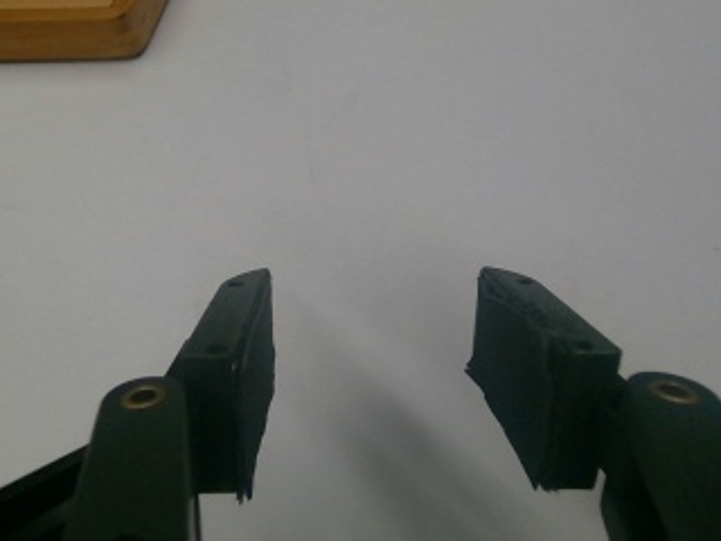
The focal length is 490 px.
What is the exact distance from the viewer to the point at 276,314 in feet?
0.505

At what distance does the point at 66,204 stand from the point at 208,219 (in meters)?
0.056

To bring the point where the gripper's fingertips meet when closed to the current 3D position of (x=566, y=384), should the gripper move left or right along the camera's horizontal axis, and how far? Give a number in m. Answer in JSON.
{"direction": "right", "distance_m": 0.027}

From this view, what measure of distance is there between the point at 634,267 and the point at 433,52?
0.126 meters

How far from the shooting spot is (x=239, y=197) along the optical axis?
179mm

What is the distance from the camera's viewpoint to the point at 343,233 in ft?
0.560

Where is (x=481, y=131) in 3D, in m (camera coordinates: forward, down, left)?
(0.197, -0.055, -0.047)

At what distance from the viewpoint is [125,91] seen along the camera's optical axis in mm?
210

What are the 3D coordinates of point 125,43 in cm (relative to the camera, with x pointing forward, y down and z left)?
(21.4, -10.3, 10.7)

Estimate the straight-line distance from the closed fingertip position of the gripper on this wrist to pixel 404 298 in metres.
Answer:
0.046

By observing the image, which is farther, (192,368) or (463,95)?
(463,95)

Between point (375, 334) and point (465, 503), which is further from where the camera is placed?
point (375, 334)

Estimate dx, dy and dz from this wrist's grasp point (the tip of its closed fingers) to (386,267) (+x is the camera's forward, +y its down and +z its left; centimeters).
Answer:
(5.1, -0.8, -0.6)

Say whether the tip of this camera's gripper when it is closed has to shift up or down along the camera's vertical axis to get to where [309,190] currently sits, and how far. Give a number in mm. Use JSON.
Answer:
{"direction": "up", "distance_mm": 36}

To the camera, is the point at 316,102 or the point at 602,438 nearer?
the point at 602,438

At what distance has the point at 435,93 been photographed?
0.209m

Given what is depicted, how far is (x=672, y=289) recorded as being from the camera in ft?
0.525

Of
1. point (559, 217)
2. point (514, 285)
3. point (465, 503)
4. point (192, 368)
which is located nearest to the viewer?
point (192, 368)

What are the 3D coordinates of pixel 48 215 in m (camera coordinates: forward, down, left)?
(0.175, -0.021, 0.116)

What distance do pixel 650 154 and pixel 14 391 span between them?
23.3cm

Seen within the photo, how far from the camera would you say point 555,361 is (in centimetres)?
7.3

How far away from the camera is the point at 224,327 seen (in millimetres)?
76

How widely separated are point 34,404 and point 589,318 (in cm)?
16.8

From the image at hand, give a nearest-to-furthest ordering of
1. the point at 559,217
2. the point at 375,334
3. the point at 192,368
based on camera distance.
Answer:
1. the point at 192,368
2. the point at 375,334
3. the point at 559,217

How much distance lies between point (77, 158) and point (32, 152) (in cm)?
2.1

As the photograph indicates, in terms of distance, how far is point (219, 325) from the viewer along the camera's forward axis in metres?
0.076

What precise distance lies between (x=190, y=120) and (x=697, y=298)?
0.195 metres
